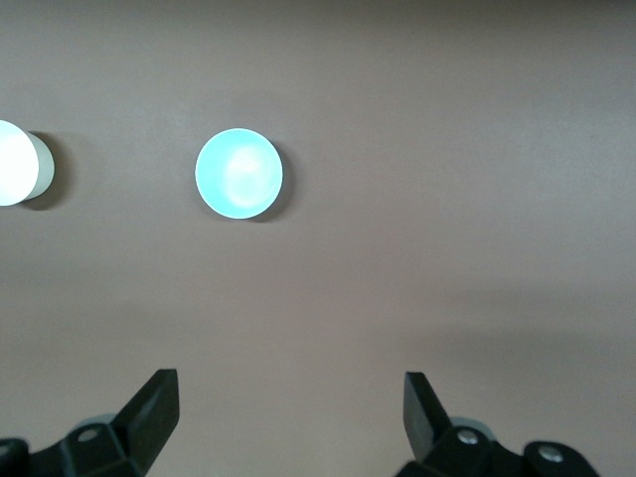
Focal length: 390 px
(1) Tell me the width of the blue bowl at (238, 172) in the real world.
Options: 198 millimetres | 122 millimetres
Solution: 122 millimetres
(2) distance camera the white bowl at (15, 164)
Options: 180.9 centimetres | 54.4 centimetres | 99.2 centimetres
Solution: 54.4 centimetres
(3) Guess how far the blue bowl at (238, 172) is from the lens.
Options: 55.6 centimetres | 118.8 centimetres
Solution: 55.6 centimetres
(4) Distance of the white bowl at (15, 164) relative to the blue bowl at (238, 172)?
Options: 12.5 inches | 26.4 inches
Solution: 12.5 inches
